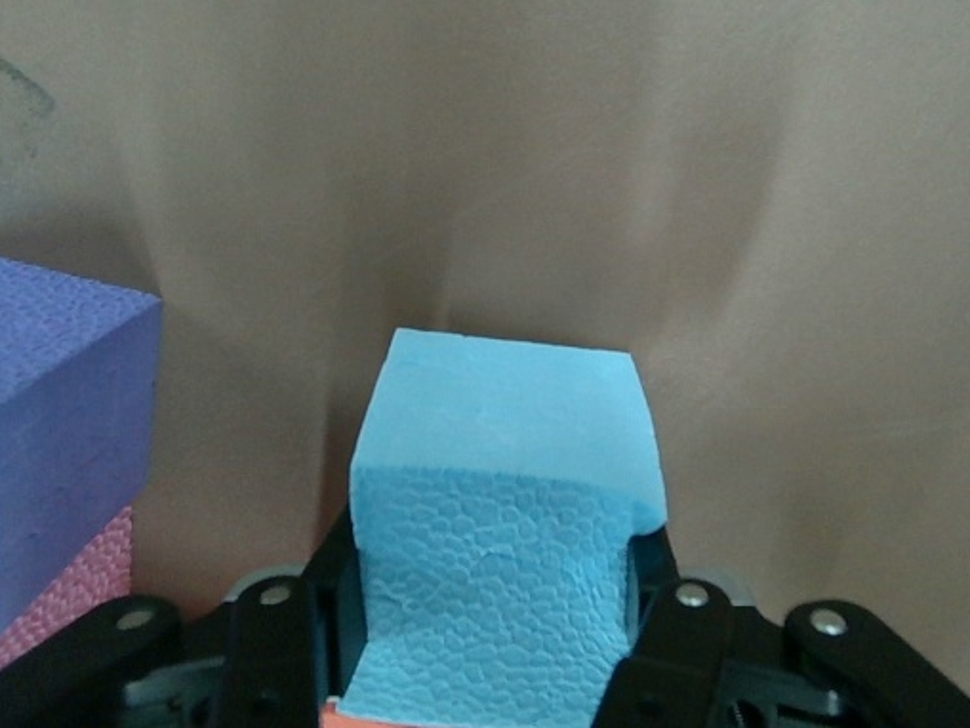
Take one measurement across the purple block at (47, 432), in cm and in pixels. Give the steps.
Physical span ≈ 7.6 cm
Edge pixels: (47, 269), (47, 586)
Span in the image = 586 − 269 = 317 px
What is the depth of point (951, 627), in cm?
21.0
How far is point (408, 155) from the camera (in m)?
0.176
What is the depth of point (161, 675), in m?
0.104
